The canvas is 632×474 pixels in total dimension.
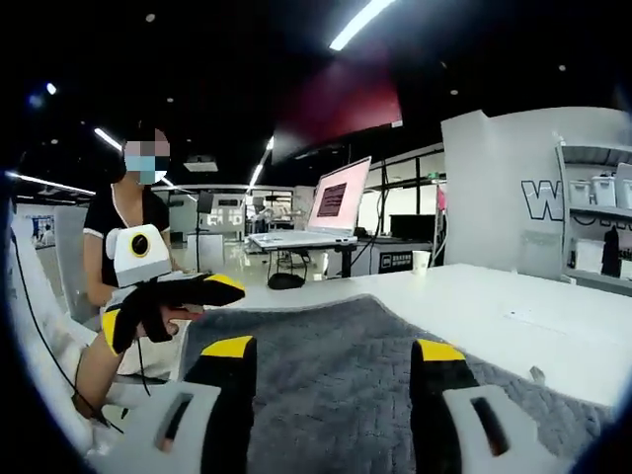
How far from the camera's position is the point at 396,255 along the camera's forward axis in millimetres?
2304

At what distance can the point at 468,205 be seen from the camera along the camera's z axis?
214.0cm

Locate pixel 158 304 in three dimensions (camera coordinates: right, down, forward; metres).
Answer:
(-0.197, 0.066, 0.176)

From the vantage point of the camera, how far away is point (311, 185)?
6.234 metres

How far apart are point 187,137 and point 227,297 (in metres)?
4.341

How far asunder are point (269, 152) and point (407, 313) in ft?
15.134

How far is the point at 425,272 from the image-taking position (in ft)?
2.344

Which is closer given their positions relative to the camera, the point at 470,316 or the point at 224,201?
the point at 470,316

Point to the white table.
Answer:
[534,321]

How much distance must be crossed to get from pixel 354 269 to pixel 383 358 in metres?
2.292

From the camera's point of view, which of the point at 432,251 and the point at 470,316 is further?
the point at 432,251

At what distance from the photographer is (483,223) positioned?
1986mm

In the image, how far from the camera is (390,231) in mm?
3997

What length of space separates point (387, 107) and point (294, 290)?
0.534 meters

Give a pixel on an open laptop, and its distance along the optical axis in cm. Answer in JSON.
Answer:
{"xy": [316, 211], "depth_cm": 80.0}

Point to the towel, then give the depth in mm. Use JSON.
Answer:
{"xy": [332, 359], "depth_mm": 222}

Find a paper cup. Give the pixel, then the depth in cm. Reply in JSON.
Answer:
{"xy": [421, 262], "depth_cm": 70.8}

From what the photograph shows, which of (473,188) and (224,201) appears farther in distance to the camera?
(224,201)

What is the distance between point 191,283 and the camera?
168mm

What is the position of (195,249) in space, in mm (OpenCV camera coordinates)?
(-2429, 33, 3264)

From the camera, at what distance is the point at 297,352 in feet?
0.769
